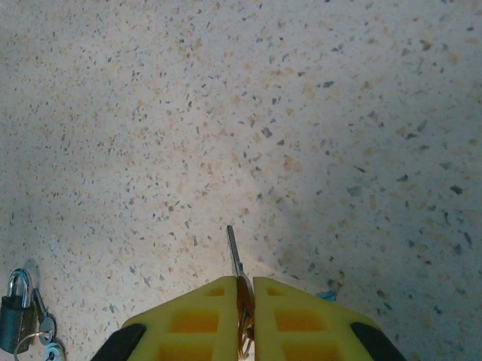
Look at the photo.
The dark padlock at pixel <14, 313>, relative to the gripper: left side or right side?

left

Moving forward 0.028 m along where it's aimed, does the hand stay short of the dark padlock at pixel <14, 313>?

yep

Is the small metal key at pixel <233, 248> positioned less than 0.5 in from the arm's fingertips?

nope

